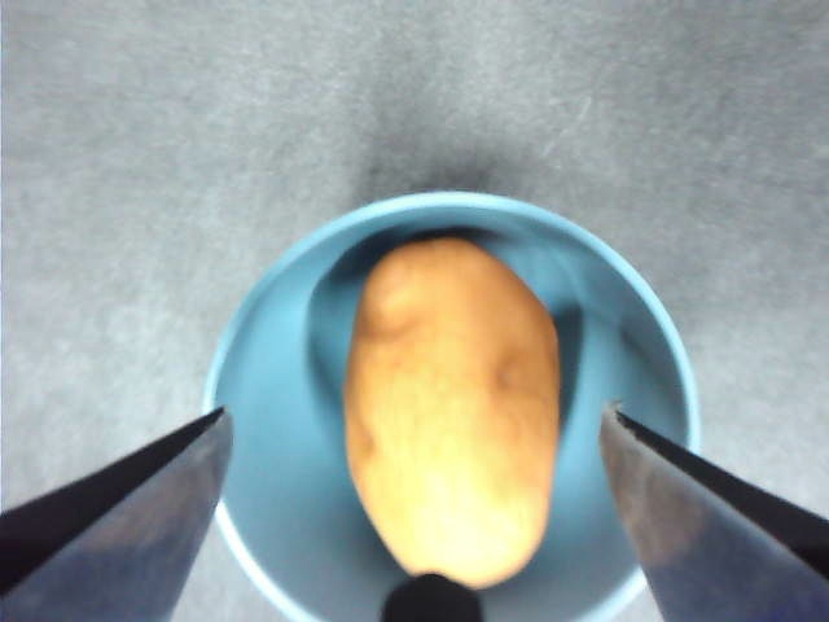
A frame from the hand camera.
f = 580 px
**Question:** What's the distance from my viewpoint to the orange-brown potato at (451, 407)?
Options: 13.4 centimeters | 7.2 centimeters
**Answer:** 13.4 centimeters

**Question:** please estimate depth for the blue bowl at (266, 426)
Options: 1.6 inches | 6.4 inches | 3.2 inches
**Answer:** 6.4 inches

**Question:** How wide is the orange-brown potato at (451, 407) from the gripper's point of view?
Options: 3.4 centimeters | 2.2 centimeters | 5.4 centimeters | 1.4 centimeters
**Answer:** 5.4 centimeters

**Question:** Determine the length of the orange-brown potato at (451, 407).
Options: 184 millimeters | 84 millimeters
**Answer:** 84 millimeters

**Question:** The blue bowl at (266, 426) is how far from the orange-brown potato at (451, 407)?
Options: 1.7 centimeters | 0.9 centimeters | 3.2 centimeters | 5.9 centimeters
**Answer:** 5.9 centimeters

